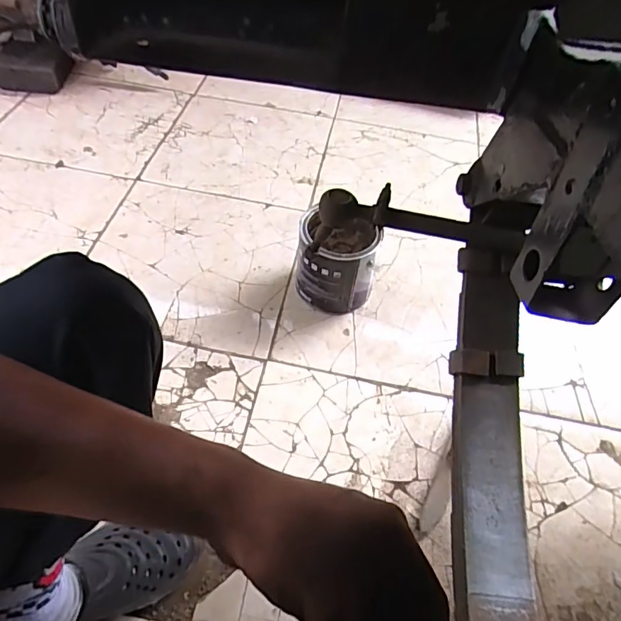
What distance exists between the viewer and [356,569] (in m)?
0.230

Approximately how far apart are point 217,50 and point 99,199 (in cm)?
67.4

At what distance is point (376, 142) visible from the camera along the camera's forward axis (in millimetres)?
1273

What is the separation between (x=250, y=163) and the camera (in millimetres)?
1177

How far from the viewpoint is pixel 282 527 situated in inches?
9.05

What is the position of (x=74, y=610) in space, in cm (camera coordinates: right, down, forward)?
(-26.1, 33.2, 54.0)

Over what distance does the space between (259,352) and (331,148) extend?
623 millimetres

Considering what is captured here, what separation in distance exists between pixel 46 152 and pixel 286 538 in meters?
1.183

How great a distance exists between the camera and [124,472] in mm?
241

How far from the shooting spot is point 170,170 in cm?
115.0

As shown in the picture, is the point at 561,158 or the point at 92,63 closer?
the point at 561,158

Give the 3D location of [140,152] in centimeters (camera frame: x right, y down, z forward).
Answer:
(-40.9, -38.0, 117.5)

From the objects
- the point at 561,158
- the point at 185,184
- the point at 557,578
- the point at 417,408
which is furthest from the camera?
the point at 185,184

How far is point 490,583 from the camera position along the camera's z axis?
440 millimetres

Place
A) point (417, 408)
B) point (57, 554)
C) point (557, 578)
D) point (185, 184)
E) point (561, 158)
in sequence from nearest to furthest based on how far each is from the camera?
1. point (561, 158)
2. point (57, 554)
3. point (557, 578)
4. point (417, 408)
5. point (185, 184)

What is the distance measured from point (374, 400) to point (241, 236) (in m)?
0.456

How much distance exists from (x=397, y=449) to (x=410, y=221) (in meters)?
0.405

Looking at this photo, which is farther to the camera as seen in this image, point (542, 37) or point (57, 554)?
point (57, 554)

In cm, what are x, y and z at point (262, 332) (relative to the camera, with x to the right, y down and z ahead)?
(-8.9, 4.0, 90.1)

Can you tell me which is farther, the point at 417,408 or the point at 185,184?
the point at 185,184

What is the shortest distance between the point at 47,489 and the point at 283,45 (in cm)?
47.3

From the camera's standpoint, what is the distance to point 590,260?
1.137 feet

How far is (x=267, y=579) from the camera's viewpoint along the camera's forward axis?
0.232 metres
